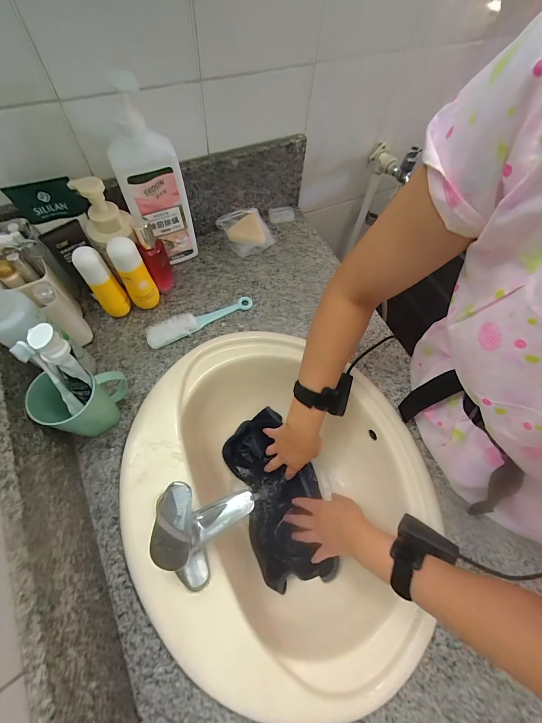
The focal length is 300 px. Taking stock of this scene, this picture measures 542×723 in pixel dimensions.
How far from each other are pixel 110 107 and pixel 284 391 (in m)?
0.497

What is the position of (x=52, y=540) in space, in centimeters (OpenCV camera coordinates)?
(-24.2, 19.7, 33.6)

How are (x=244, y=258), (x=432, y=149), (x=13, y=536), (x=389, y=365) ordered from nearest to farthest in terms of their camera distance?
1. (x=432, y=149)
2. (x=13, y=536)
3. (x=389, y=365)
4. (x=244, y=258)

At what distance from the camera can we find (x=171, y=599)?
1.296ft

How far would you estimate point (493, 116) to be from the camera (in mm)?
198

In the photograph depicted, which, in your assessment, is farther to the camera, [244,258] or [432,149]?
[244,258]

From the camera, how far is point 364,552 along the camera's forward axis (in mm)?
394

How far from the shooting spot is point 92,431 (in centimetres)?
45.3

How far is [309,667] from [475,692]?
21.2cm

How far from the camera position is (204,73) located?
440 mm

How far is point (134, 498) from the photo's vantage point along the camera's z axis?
44.3 centimetres

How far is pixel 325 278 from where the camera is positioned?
64.6cm

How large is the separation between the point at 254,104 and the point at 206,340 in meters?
0.466

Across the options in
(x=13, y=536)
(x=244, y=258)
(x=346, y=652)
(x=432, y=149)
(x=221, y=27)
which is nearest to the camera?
(x=432, y=149)

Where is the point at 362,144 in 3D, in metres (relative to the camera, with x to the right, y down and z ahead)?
(0.216, -0.512, 0.717)

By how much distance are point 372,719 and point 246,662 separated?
6.45 inches

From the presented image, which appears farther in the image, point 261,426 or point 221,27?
point 261,426

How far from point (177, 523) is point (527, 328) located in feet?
1.355

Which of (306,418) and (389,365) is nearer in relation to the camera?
(306,418)

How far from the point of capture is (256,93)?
55.1 centimetres

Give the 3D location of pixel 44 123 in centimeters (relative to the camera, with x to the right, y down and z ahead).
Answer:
(-30.9, -32.5, 41.5)

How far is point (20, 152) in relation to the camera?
1.493ft

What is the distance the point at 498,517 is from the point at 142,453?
20.15 inches
